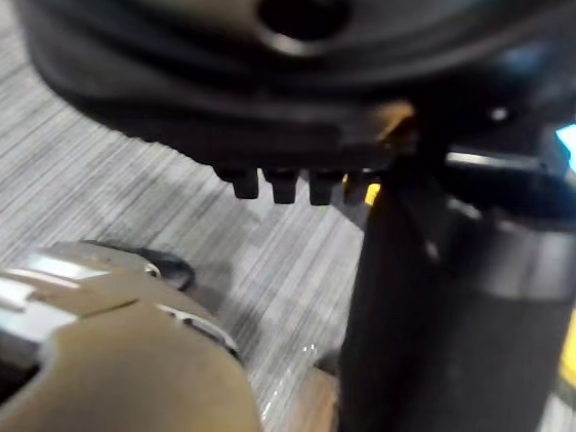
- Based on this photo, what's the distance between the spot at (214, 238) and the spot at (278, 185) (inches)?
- about 20.4 inches
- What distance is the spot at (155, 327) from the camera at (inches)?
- about 4.3 inches
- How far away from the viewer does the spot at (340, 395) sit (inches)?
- about 3.1 inches
